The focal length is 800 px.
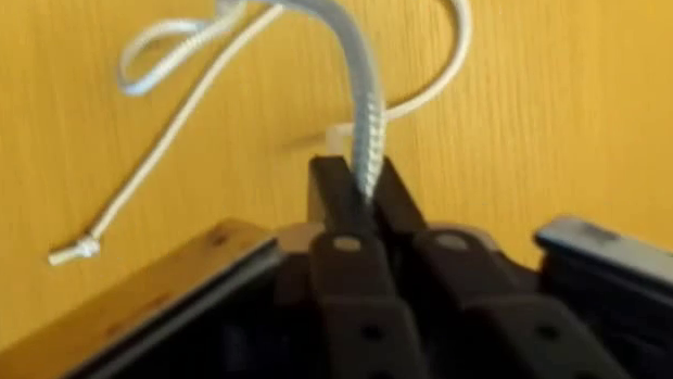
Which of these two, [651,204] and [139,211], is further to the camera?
[651,204]

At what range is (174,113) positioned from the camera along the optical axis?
0.411 metres

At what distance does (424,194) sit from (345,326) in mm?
384

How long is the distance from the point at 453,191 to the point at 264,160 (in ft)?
0.396

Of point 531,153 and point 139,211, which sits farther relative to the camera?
point 531,153

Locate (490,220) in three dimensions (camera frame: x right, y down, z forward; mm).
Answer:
(91, 18, 500)

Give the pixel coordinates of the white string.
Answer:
(362, 73)

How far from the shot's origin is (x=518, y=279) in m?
0.124

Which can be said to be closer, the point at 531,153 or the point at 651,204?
the point at 531,153

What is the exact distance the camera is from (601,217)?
0.532 m

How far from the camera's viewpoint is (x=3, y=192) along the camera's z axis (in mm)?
386

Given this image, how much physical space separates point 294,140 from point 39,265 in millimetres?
152

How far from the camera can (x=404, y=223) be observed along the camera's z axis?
13.9 cm

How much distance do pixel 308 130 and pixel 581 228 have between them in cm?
31.5

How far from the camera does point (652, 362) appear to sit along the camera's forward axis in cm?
12.3

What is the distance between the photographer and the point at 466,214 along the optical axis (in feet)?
1.617

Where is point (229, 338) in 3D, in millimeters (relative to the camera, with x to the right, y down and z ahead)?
(-16, 22, 116)

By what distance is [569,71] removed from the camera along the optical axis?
1.639ft
